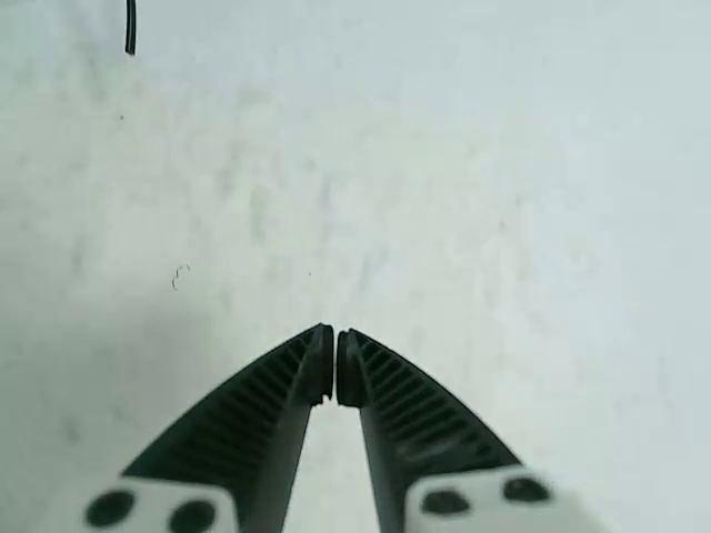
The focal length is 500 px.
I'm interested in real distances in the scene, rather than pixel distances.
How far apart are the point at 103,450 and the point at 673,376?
249mm

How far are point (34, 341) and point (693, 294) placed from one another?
30.5 cm

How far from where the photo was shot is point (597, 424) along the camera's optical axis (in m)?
0.222

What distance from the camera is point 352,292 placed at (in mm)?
228

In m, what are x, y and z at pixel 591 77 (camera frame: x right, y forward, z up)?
(0.146, 0.305, 0.110)

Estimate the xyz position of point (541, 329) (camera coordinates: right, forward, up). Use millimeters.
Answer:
(89, 235, -33)

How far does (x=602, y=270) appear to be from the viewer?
25.3 cm

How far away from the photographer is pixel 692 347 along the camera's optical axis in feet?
0.799

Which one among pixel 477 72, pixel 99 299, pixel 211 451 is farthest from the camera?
pixel 477 72

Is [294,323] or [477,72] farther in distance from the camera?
[477,72]

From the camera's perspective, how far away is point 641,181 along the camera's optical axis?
0.277 m

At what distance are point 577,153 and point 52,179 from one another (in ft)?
0.873

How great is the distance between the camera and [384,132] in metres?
0.267

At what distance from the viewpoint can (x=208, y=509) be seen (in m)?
0.073

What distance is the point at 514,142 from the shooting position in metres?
0.277

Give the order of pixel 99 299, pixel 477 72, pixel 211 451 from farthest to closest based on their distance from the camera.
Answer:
pixel 477 72
pixel 99 299
pixel 211 451

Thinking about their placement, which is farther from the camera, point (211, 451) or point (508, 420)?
point (508, 420)

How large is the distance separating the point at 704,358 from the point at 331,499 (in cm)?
18.9

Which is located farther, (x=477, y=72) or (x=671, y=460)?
(x=477, y=72)

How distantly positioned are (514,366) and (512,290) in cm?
3.7

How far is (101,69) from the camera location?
25.8 centimetres

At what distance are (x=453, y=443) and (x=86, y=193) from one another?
20.9cm

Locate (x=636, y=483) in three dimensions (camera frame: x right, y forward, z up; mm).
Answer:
(122, 215, -96)
